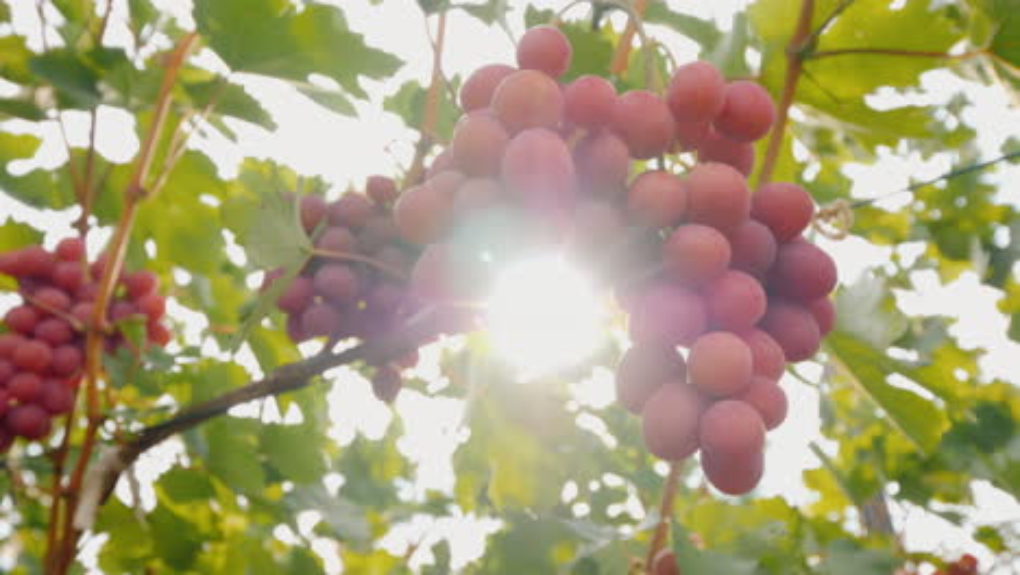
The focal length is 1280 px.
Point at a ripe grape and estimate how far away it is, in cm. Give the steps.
Position in the image: (539, 170)
Edge pixels: (519, 133), (561, 208)
Apparent size = sqrt((561 - 519)^2 + (208 - 133)^2) = 86 px
Physical size ≈ 2.5 cm
Depth = focal length * physical size / apparent size = 1280 * 2.5 / 86 = 37.2 cm
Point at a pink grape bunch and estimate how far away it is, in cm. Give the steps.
Position in the image: (687, 223)
Edge pixels: (478, 70), (783, 393)
Apparent size = sqrt((783 - 478)^2 + (393 - 70)^2) = 444 px
Physical size ≈ 13.6 cm
Depth = focal length * physical size / apparent size = 1280 * 13.6 / 444 = 39.2 cm
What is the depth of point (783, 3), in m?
0.51
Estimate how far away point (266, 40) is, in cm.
54.7
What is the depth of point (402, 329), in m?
0.55
